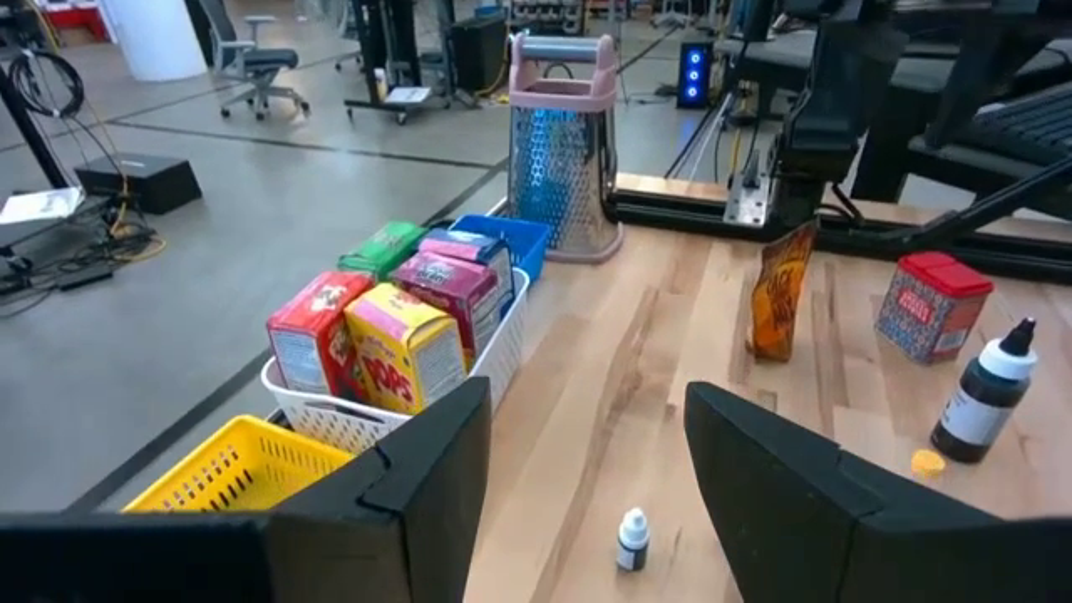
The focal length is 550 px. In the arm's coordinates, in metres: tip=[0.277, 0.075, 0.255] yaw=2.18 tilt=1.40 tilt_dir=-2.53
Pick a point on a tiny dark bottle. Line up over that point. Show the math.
Tiny dark bottle: pixel (632, 540)
Where the gripper would land: below the image
Offset right in the image: about 0.042 m
Offset up in the image: about 0.128 m
Image right, in the arm's axes = (cos(yaw), sin(yaw)) = (cos(2.18), sin(2.18)) = (-0.572, 0.820)
Image up, in the arm's axes = (-sin(yaw), cos(yaw)) = (-0.820, -0.572)
Move = offset right * image right + offset up * image up = 0.042 * (-0.572, 0.820) + 0.128 * (-0.820, -0.572) = (-0.129, -0.039) m
New position = tip + move = (0.277, 0.075) + (-0.129, -0.039) = (0.148, 0.036) m
Length of the move = sqrt((-0.129)^2 + (-0.039)^2) = 0.135 m
Lined up before the move (within 0.02 m)? 0.135 >= 0.02, so no
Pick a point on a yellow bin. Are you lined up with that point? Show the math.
Yellow bin: pixel (218, 478)
Where the gripper would land: below the image
Offset right in the image: about -0.236 m
Offset up in the image: about 0.179 m
Image right, in the arm's axes = (cos(yaw), sin(yaw)) = (cos(2.18), sin(2.18)) = (-0.572, 0.820)
Image up, in the arm's axes = (-sin(yaw), cos(yaw)) = (-0.820, -0.572)
Move = offset right * image right + offset up * image up = -0.236 * (-0.572, 0.820) + 0.179 * (-0.820, -0.572) = (-0.012, -0.296) m
New position = tip + move = (0.277, 0.075) + (-0.012, -0.296) = (0.265, -0.221) m
Length of the move = sqrt((-0.012)^2 + (-0.296)^2) = 0.296 m
Lined up (within 0.02 m)? 0.296 >= 0.02, so no
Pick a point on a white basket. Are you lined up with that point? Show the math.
White basket: pixel (362, 417)
Where the gripper would land: below the image
Offset right in the image: about -0.128 m
Offset up in the image: about 0.185 m
Image right, in the arm's axes = (cos(yaw), sin(yaw)) = (cos(2.18), sin(2.18)) = (-0.572, 0.820)
Image up, in the arm's axes = (-sin(yaw), cos(yaw)) = (-0.820, -0.572)
Move = offset right * image right + offset up * image up = -0.128 * (-0.572, 0.820) + 0.185 * (-0.820, -0.572) = (-0.078, -0.211) m
New position = tip + move = (0.277, 0.075) + (-0.078, -0.211) = (0.199, -0.136) m
Length of the move = sqrt((-0.078)^2 + (-0.211)^2) = 0.225 m
Lined up (within 0.02 m)? 0.225 >= 0.02, so no
